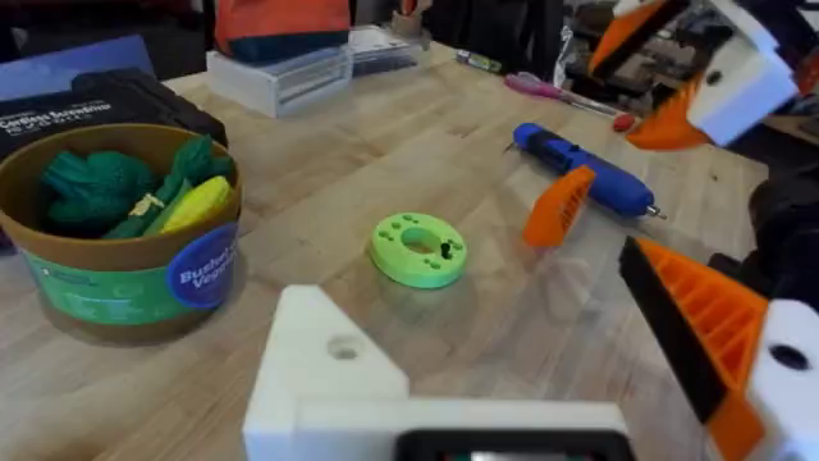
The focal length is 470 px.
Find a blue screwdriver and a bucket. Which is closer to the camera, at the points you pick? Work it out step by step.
Blue screwdriver: at (618, 191), depth ≈ 54.7 cm
Bucket: at (132, 290), depth ≈ 27.3 cm
Comparison: 27.3 < 54.7
Closer to the camera: bucket
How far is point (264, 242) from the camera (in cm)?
41.3
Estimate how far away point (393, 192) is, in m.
0.515
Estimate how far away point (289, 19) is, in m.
0.609
